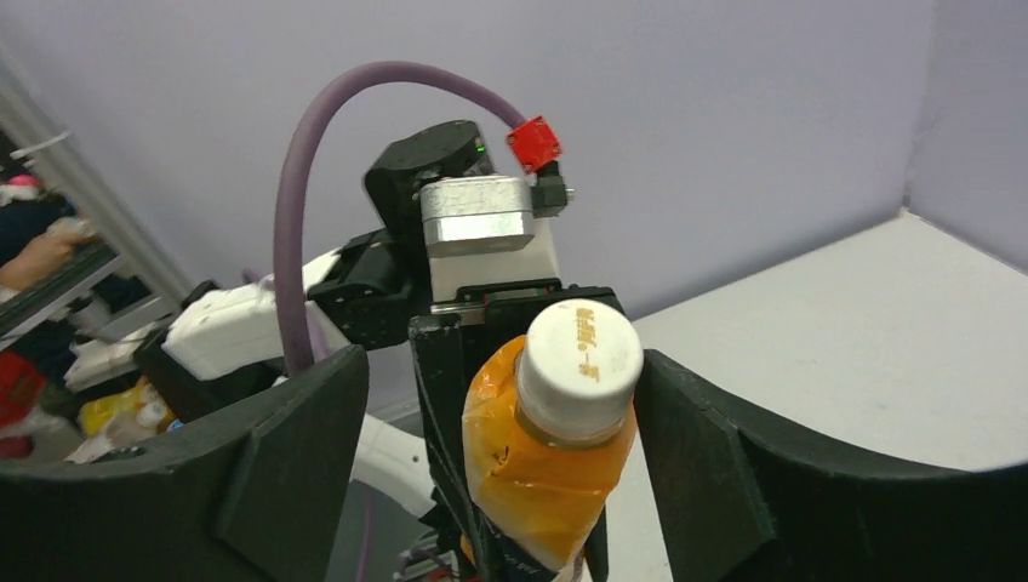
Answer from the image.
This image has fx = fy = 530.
How far is the orange bottle located at x=547, y=405 away from the white cap located at x=580, y=369, in centimeters? Digits only.
Answer:
1.3
What's the depth to the white cap located at x=580, y=369, in centimeters? Digits only.
Answer:
12.5
Am I right that the white cap located at x=580, y=369 is wider than 4 cm? Yes or no?
Answer:
no
